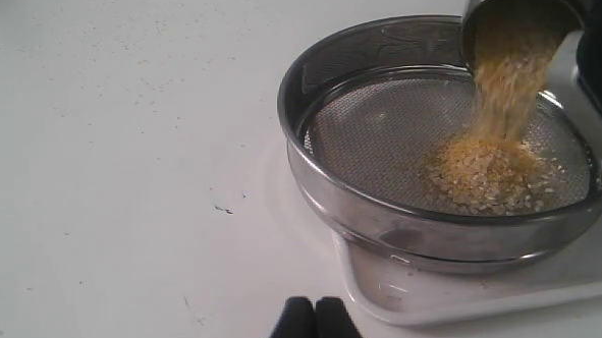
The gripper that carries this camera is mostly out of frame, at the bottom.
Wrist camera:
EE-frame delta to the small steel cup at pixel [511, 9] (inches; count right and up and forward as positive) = [4.0, 2.9, 6.7]
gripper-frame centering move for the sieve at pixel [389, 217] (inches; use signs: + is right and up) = [1.6, -0.9]
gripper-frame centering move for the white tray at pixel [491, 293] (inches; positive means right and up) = [3.8, -2.7]
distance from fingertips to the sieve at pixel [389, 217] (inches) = 5.4
